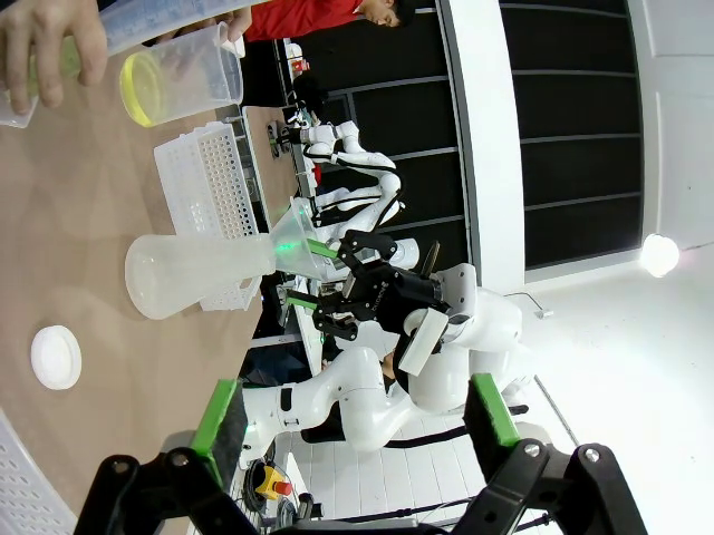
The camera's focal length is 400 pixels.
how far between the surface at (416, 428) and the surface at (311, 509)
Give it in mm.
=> around 2215 mm
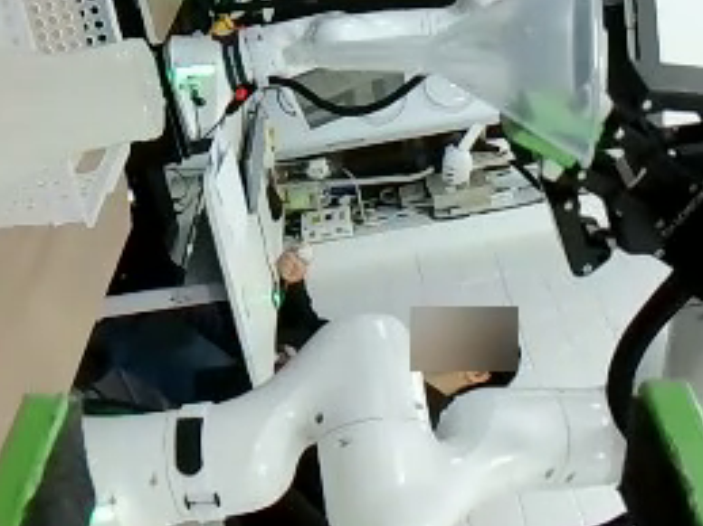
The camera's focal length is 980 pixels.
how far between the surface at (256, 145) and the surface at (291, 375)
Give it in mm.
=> around 1753 mm
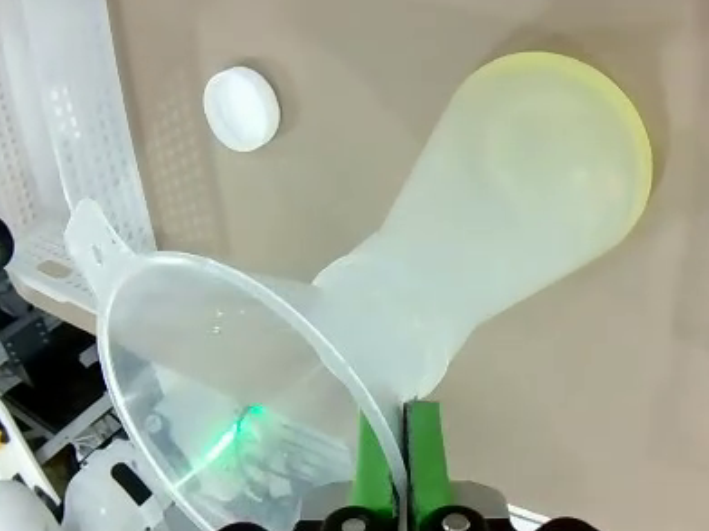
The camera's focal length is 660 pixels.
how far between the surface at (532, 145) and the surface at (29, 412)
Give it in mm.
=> around 2214 mm
